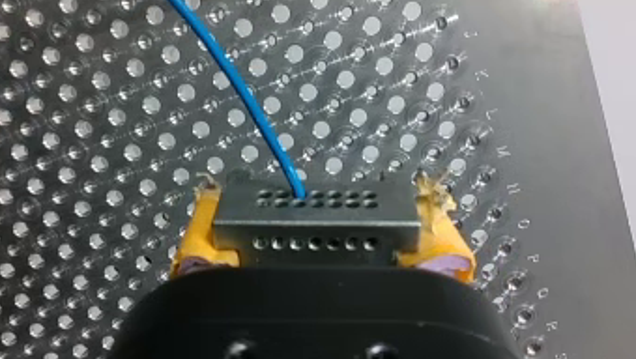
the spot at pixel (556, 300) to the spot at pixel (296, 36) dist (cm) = 19.5
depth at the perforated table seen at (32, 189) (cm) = 31.2
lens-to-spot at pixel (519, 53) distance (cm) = 26.9
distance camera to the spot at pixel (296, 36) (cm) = 27.6
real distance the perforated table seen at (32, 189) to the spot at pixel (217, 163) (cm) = 10.7
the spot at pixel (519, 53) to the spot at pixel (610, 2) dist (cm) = 4.7
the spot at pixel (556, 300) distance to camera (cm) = 30.2
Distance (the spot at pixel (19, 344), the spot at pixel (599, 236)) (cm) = 33.6
